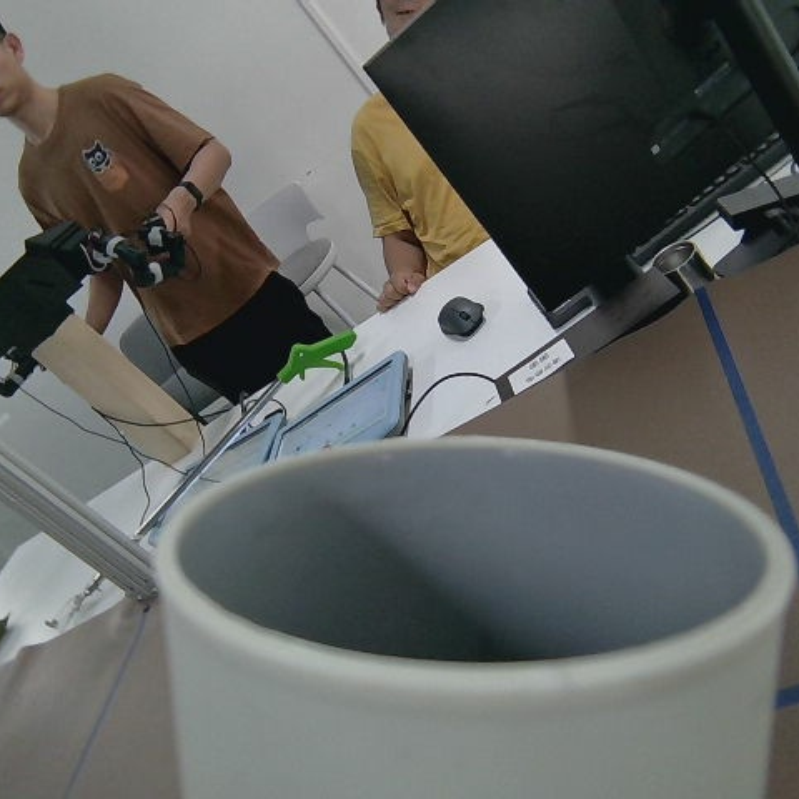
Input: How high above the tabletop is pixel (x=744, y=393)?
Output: 0.0 centimetres
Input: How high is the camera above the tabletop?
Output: 42.0 centimetres
